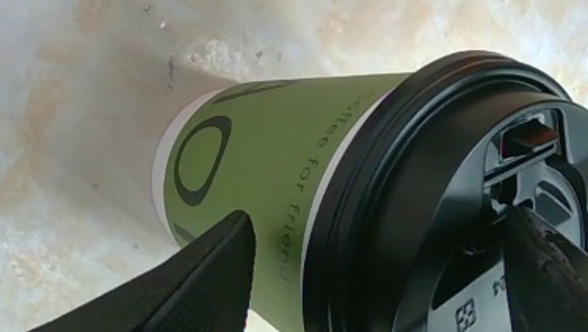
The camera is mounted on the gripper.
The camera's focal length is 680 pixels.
What's the depth of pixel <356, 243> in this frame, in cm?
Answer: Approximately 13.0 centimetres.
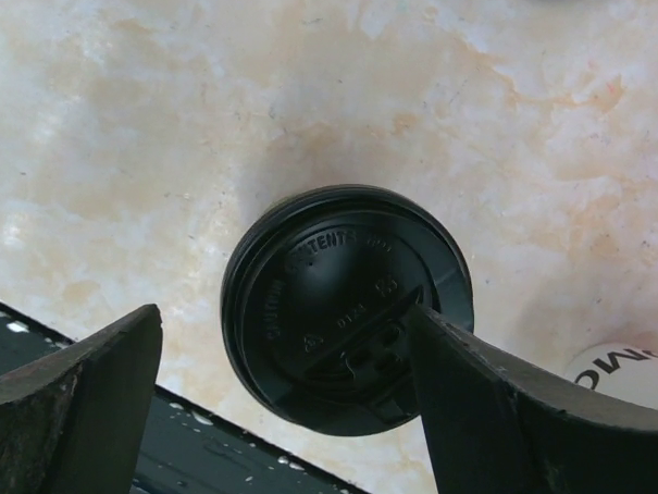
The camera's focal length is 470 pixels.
What's the depth of pixel <542, 270> in this frame, in cm?
Answer: Approximately 28.6 centimetres.
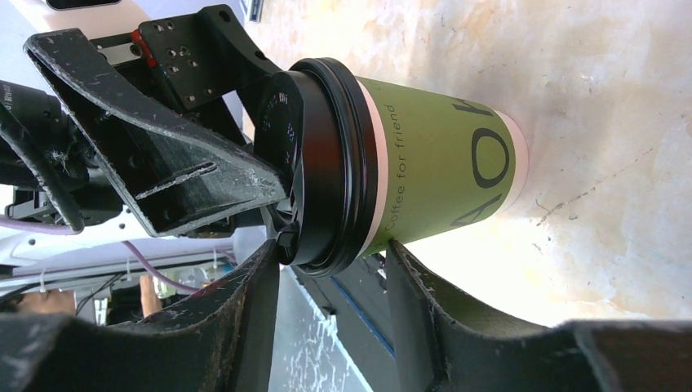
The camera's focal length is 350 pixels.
What's the depth of pixel <556, 118> in this frame, in cm?
Answer: Approximately 16.2 centimetres.
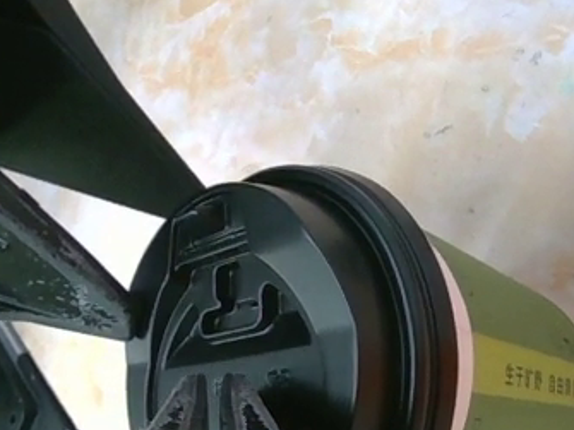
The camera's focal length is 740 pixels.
What's the depth of pixel <31, 83> in this frame, in cm?
Answer: Approximately 20.0 centimetres.
